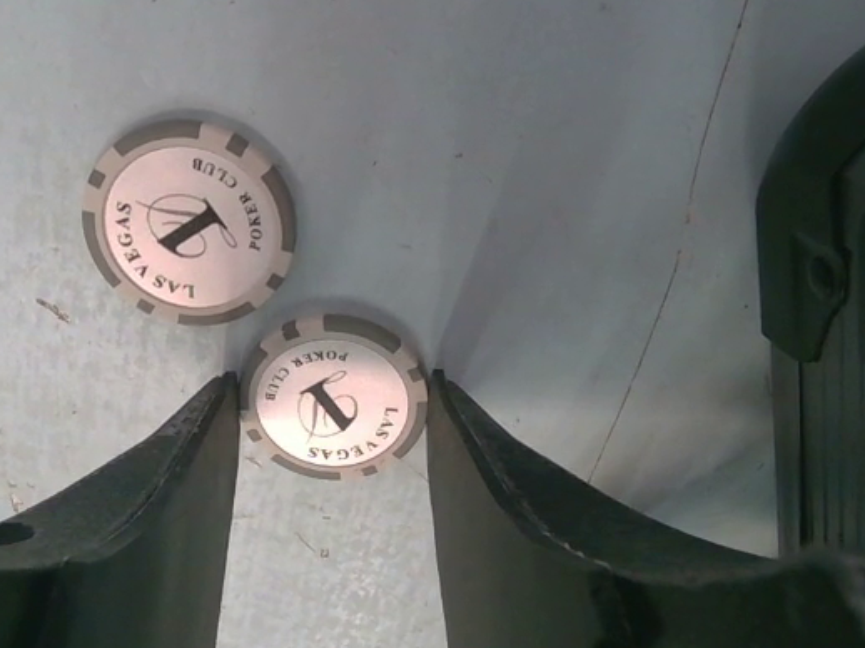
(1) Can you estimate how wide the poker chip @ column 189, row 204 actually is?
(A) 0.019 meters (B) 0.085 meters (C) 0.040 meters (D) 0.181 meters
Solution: C
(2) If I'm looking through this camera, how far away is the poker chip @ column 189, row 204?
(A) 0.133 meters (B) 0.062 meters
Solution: A
